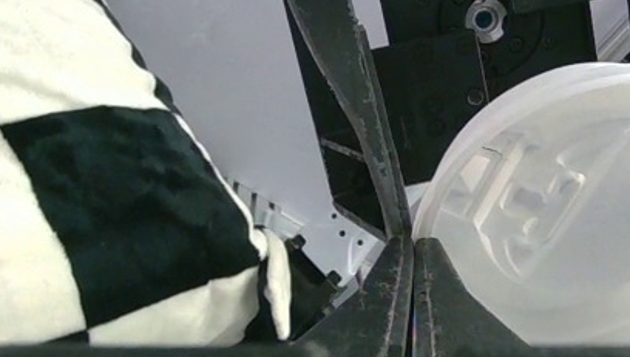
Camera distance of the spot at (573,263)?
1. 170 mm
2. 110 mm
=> 1.
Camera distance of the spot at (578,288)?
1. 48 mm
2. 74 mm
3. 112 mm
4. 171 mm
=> 4.
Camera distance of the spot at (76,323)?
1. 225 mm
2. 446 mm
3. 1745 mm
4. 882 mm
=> 2.
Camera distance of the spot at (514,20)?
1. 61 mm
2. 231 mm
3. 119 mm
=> 2.
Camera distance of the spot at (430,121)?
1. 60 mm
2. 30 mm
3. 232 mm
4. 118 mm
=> 3.
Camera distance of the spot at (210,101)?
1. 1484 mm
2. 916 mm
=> 2.
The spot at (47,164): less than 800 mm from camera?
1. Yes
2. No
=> 1.
